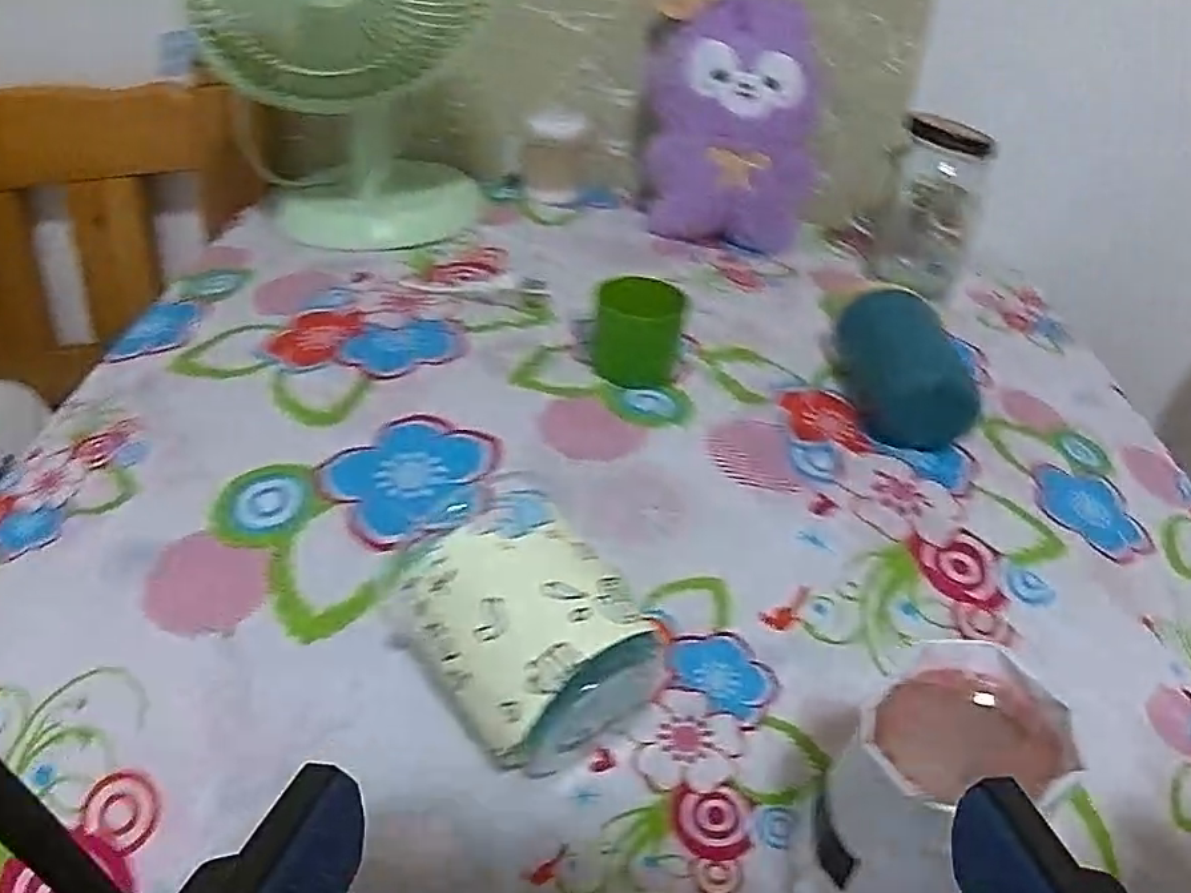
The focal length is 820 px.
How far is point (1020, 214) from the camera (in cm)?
70.3
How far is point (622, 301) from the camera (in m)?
0.446
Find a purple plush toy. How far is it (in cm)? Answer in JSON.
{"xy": [732, 115], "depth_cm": 55.9}
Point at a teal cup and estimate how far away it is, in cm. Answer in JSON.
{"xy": [909, 382], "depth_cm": 41.1}
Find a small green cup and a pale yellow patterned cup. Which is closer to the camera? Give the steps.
Small green cup: pixel (639, 328), depth ~ 41.9 cm
Pale yellow patterned cup: pixel (531, 642), depth ~ 22.8 cm
Depths: 22.8 < 41.9
Answer: pale yellow patterned cup
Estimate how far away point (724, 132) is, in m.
0.565
